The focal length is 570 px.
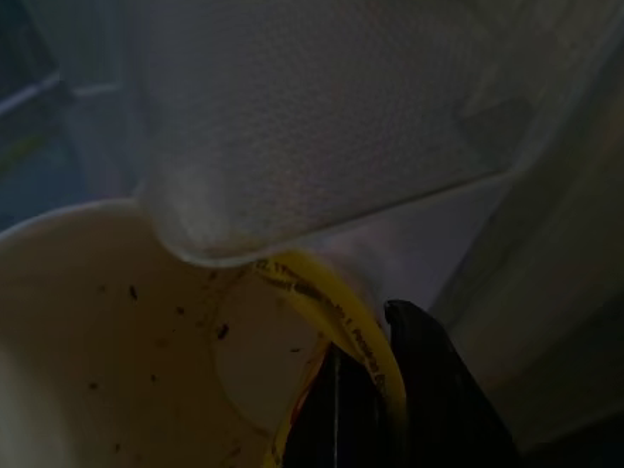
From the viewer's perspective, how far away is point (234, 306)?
0.508 feet

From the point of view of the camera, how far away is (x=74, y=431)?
130 millimetres

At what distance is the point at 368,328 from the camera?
7.6 cm

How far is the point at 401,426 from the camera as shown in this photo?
0.072 m

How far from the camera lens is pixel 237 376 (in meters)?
0.153

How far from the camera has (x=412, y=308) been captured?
8.1cm
